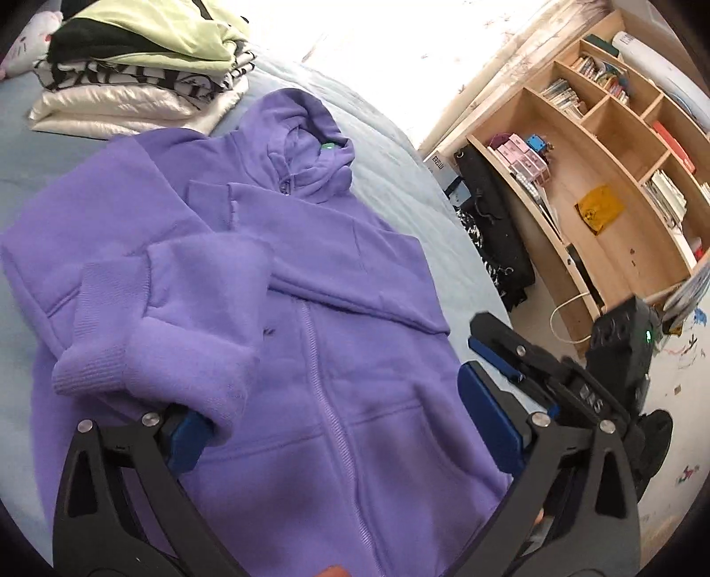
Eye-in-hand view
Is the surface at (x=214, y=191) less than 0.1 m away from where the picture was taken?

no

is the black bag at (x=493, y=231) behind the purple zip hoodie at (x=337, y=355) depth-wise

yes

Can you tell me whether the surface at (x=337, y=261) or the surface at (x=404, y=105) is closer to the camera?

surface at (x=337, y=261)

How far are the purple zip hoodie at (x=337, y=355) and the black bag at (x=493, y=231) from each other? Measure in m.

1.3

